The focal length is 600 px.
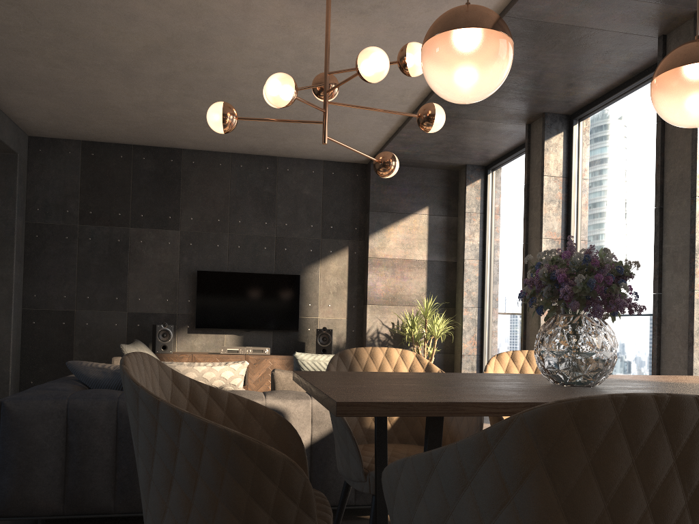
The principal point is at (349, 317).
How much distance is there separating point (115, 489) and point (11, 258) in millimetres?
5198

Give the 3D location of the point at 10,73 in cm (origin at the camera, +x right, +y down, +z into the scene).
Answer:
(-297, -214, 529)

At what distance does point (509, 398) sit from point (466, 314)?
252 inches

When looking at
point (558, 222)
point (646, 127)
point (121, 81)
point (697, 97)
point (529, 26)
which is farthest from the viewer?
point (558, 222)

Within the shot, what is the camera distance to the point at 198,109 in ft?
19.9

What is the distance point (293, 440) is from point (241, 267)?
601 cm

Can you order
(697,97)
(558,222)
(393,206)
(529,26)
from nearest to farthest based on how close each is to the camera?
(697,97) → (529,26) → (558,222) → (393,206)

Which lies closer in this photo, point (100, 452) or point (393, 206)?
point (100, 452)

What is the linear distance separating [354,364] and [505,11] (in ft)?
9.63

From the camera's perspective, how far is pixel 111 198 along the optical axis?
7.26 m

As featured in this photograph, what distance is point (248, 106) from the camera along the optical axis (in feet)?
19.4

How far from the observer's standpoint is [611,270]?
1604 mm

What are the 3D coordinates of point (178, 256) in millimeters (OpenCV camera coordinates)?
(-2100, -750, 7402)

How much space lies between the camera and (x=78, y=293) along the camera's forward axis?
7.17m

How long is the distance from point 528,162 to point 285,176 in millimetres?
3078

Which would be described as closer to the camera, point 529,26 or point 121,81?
point 529,26

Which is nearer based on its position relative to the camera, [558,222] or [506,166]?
[558,222]

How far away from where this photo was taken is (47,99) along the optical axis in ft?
19.3

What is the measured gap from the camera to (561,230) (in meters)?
5.76

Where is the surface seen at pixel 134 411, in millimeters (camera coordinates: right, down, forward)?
(-464, 205, 1304)

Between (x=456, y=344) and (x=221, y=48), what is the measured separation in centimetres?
465

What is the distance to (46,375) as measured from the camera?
23.3 ft

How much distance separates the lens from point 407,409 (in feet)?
3.85
